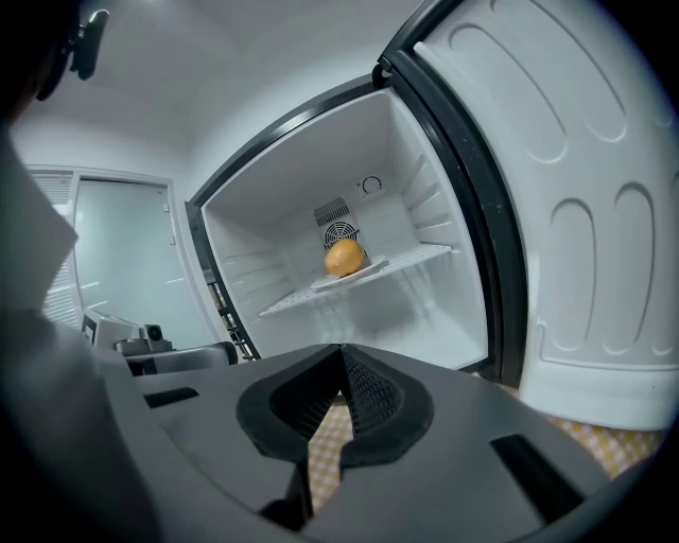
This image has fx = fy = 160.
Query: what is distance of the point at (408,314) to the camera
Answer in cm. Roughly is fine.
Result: 40 cm
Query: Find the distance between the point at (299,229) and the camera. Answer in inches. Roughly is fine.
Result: 17 in
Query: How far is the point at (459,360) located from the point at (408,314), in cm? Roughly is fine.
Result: 20 cm
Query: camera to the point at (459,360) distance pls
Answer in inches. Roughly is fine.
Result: 8 in
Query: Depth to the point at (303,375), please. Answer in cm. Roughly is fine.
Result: 7 cm
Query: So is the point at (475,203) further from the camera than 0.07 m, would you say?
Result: yes
